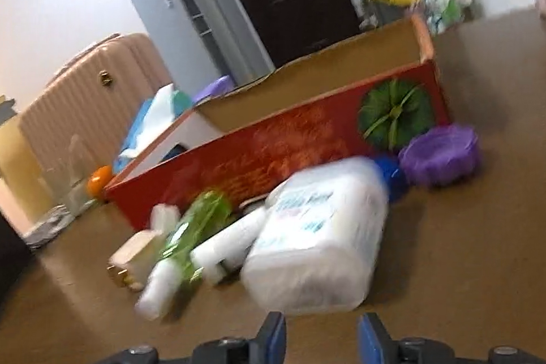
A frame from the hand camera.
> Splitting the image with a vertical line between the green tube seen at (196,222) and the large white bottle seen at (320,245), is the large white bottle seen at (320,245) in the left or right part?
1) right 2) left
1
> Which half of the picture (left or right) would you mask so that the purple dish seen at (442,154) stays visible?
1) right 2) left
2
